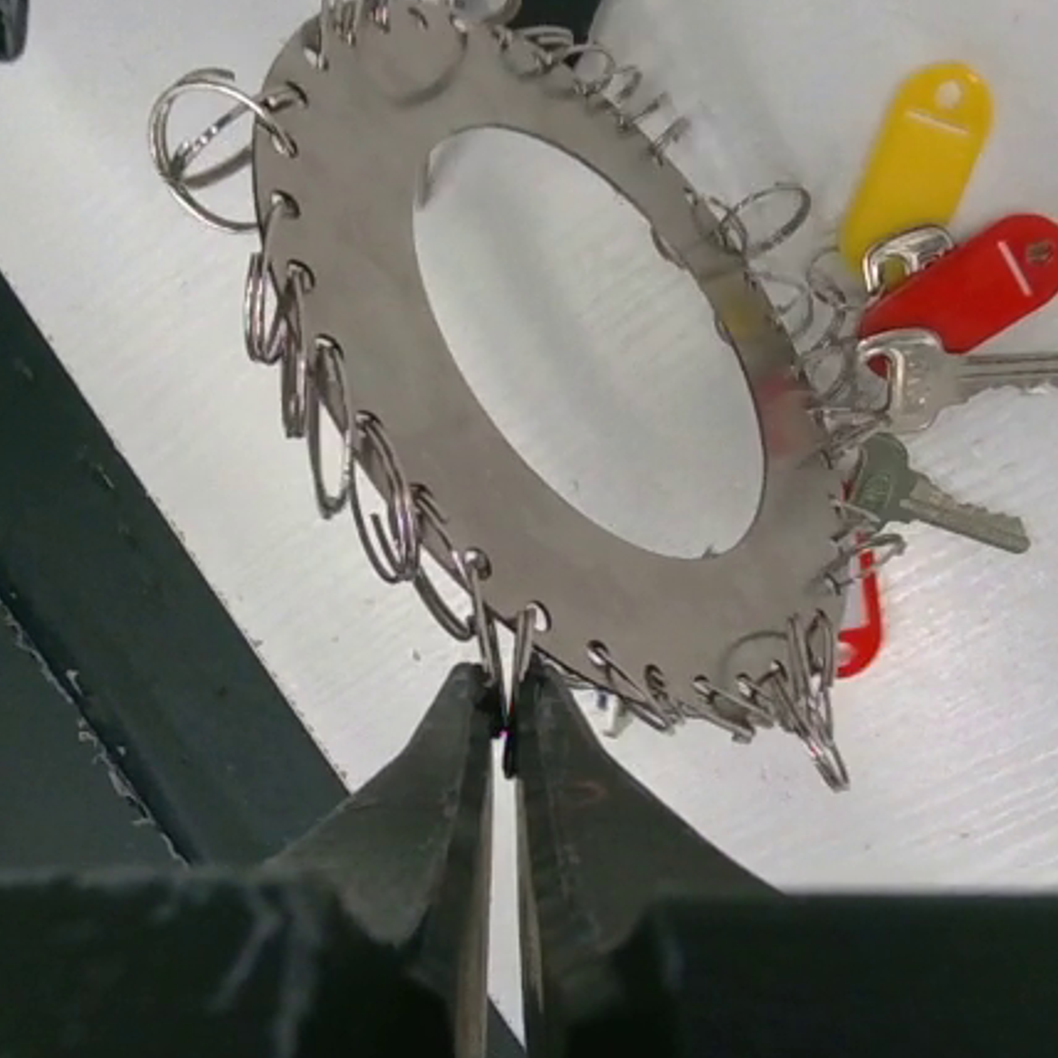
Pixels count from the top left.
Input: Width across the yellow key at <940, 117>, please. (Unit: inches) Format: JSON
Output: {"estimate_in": 0.8}
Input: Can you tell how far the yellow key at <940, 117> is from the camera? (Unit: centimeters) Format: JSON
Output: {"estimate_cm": 23.5}
